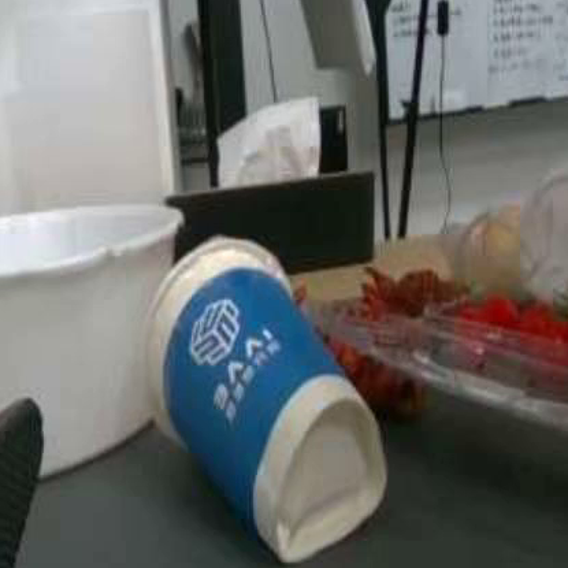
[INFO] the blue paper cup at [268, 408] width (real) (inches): 3.1
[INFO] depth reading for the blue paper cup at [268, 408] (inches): 10.4
